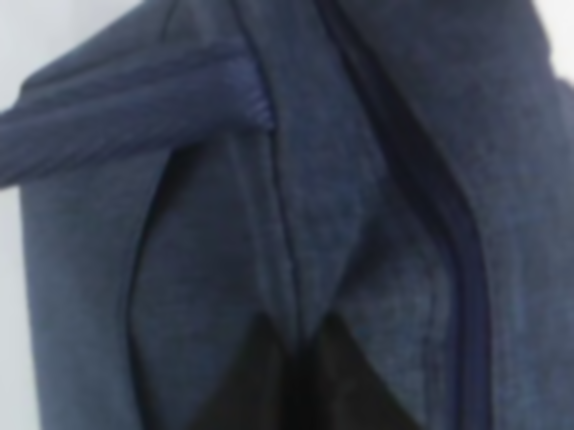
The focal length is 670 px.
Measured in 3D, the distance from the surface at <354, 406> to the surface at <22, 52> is 37.5cm.
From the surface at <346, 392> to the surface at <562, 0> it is 45.7cm.
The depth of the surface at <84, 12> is 40.9cm.
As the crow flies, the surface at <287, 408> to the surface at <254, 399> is 0.9cm.
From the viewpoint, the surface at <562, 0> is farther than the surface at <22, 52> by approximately 6.9cm.
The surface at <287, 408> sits 9.6cm from the camera.
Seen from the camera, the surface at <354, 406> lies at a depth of 8.7cm.
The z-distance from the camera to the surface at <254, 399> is 8.9cm.
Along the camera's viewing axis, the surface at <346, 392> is 9.0cm out.
